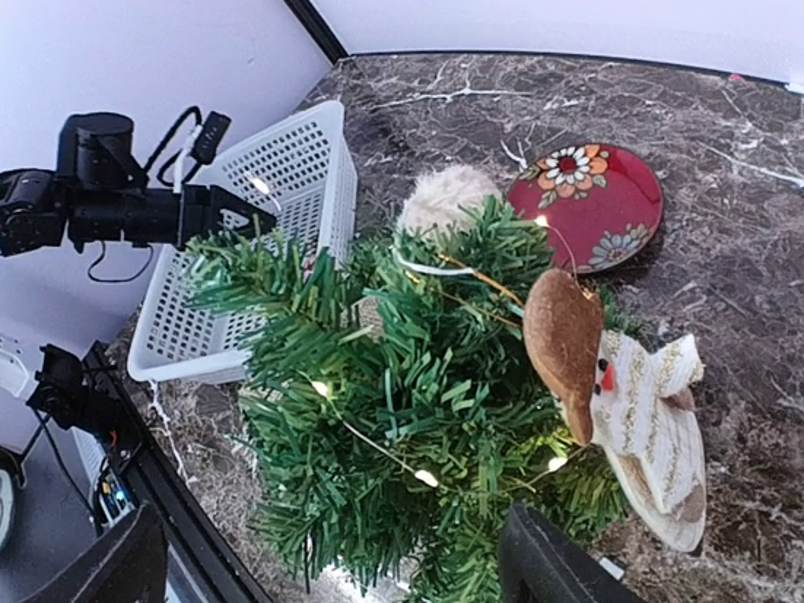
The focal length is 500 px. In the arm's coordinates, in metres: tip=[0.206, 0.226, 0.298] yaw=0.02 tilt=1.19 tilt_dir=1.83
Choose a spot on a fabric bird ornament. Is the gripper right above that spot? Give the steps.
Fabric bird ornament: pixel (629, 402)
Where the gripper would land: (465, 571)
Offset right in the picture ≈ 0.069 m
Offset up in the picture ≈ 0.041 m
Picture right, in the arm's axes = (cos(yaw), sin(yaw)) = (cos(0.02), sin(0.02)) = (1.000, 0.020)
Picture up, in the arm's axes = (-sin(yaw), cos(yaw)) = (-0.020, 1.000)
Move = offset right · picture right + offset up · picture up = 0.069 · (1.000, 0.020) + 0.041 · (-0.020, 1.000) = (0.068, 0.042) m
Target = tip + move = (0.206, 0.226) + (0.068, 0.042) = (0.274, 0.268) m
Distance to move = √(0.068² + 0.042²) = 0.080 m
Lined up (within 0.02 m)? 0.080 ≥ 0.02, so no
